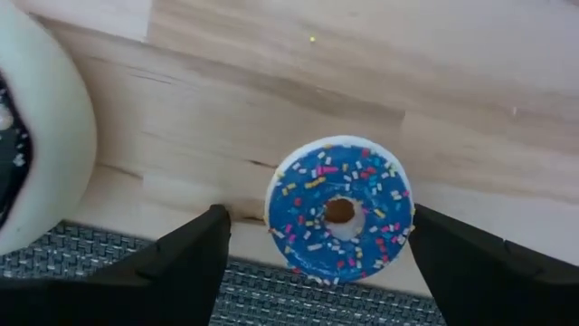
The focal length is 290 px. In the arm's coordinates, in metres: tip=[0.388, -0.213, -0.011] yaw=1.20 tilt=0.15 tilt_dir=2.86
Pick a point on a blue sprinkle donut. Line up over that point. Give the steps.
Blue sprinkle donut: pixel (341, 210)
Going straight down, the gripper lands at: (320, 215)
Gap right in the image: about 0.006 m
Gap up in the image: about 0.007 m
Image right, in the arm's axes = (cos(yaw), sin(yaw)) = (cos(1.20), sin(1.20)) = (0.362, 0.932)
Image up, in the arm's axes = (-sin(yaw), cos(yaw)) = (-0.932, 0.362)
Move = gap right * image right + gap up * image up = 0.006 * (0.362, 0.932) + 0.007 * (-0.932, 0.362) = (-0.004, 0.008) m
New position = tip + move = (0.388, -0.213) + (-0.004, 0.008) = (0.384, -0.205) m
Distance to move = sqrt((-0.004)^2 + 0.008^2) = 0.009 m
Lined up already (within 0.02 m)? 0.009 < 0.02, so yes
